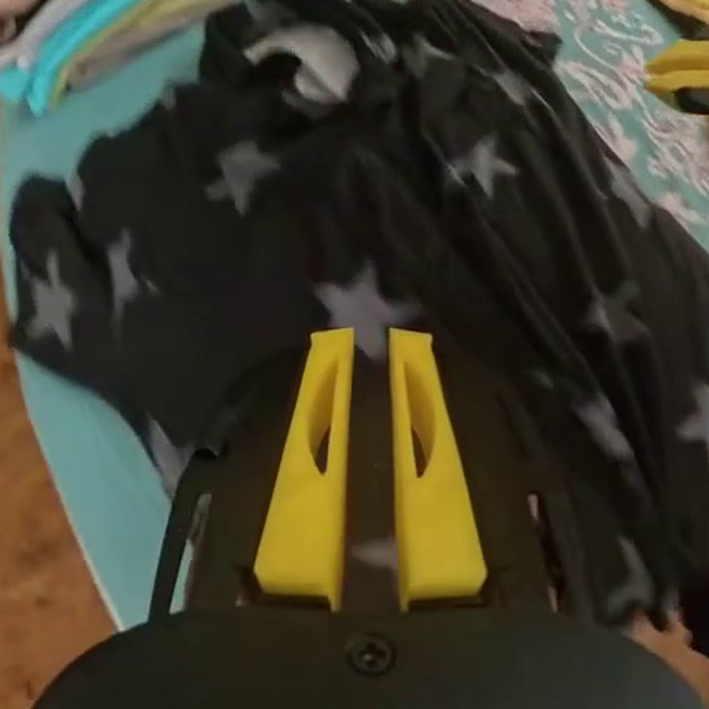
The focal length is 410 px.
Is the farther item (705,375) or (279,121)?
(279,121)

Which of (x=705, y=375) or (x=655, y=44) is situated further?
(x=655, y=44)

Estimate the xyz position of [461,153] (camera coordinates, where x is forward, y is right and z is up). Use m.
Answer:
(0.334, 0.095, 0.179)

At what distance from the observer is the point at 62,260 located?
0.339 metres

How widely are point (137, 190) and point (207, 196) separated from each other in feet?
0.245

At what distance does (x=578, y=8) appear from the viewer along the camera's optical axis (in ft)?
1.316

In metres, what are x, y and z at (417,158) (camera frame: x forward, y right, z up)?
(0.340, 0.055, 0.175)

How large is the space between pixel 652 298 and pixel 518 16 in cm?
40.4

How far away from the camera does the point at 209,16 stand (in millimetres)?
395

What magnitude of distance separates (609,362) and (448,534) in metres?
0.256

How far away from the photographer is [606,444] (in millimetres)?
244

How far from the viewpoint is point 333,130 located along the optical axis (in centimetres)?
35.0

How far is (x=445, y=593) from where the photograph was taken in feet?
0.201

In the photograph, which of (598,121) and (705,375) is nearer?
(705,375)

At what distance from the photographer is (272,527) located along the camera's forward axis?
7.1 cm

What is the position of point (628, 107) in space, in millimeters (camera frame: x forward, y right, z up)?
(360, 316, 287)

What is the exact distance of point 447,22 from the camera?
359mm

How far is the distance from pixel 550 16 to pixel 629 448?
1.770 ft

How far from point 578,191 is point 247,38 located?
0.394m

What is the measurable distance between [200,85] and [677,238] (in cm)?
49.5

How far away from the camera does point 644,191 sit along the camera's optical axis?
330 mm
